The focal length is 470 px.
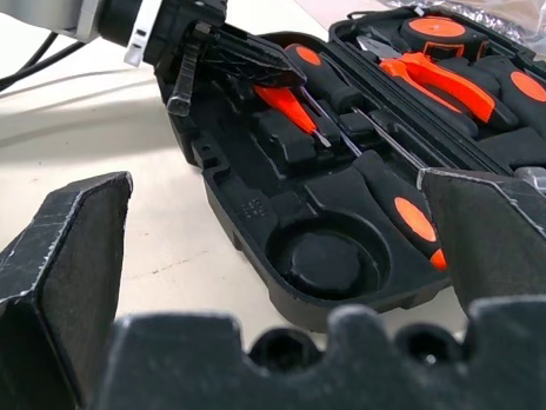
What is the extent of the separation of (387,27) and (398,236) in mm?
239

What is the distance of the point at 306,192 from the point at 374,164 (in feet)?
0.15

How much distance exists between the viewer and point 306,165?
0.28 m

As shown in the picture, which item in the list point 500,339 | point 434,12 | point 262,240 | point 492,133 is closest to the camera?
point 500,339

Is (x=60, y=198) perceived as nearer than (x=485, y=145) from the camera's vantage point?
Yes

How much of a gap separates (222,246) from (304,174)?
6.6 cm

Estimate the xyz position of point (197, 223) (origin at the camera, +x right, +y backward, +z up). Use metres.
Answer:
(-0.049, -0.295, -0.011)

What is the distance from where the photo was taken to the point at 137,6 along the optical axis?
0.881 ft

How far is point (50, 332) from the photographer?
2.36 inches

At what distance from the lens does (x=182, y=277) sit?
26.4cm

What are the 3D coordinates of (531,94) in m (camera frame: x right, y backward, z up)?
(0.176, -0.321, 0.076)

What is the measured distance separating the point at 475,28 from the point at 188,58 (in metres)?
0.27

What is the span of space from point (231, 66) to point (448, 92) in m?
0.16

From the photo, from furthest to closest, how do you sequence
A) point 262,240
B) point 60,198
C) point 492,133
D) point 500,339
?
1. point 492,133
2. point 262,240
3. point 60,198
4. point 500,339

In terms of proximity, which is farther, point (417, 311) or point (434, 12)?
point (434, 12)

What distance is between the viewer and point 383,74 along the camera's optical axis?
1.095 ft

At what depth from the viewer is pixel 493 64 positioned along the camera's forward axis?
14.17 inches

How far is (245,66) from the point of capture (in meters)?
0.30

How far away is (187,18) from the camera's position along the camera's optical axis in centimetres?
27.4

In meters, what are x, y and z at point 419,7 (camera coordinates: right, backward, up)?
(0.134, -0.419, 0.181)

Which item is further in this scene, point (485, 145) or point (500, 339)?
point (485, 145)

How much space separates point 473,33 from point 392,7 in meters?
0.19

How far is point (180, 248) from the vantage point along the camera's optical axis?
27.9 centimetres
